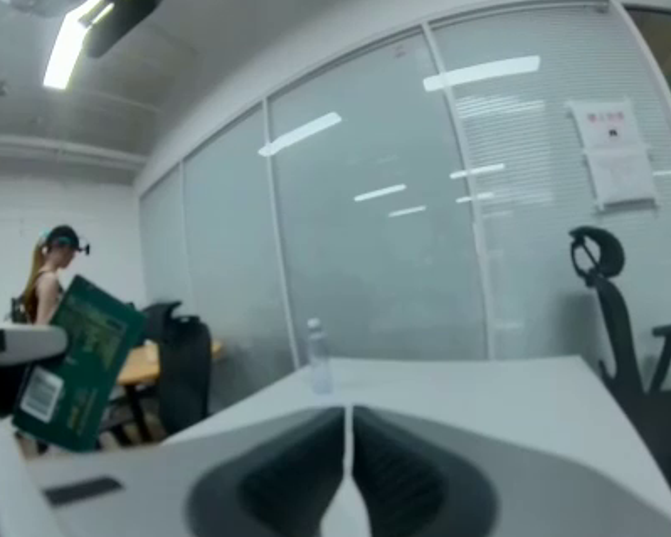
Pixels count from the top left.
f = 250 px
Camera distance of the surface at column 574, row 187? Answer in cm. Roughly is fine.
Its depth is about 78 cm.
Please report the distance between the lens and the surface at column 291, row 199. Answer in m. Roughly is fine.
Approximately 1.49 m.
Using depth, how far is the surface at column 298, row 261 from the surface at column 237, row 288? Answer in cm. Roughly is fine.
59 cm
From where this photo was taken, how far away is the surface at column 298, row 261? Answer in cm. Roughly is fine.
148 cm from the camera.
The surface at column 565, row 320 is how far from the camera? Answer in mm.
That's 812 mm.
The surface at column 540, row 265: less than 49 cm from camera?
No.
